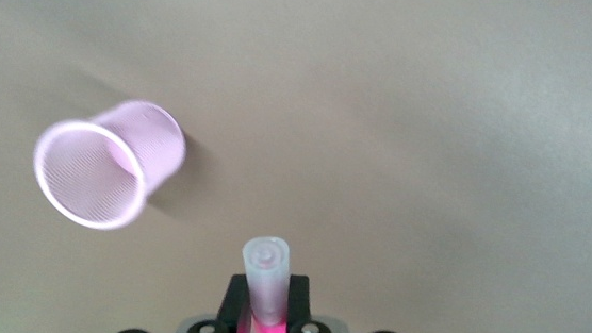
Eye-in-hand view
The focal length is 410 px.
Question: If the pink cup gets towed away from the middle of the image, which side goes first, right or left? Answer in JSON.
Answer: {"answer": "left"}

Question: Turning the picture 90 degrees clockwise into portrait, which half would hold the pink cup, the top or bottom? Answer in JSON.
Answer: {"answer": "top"}

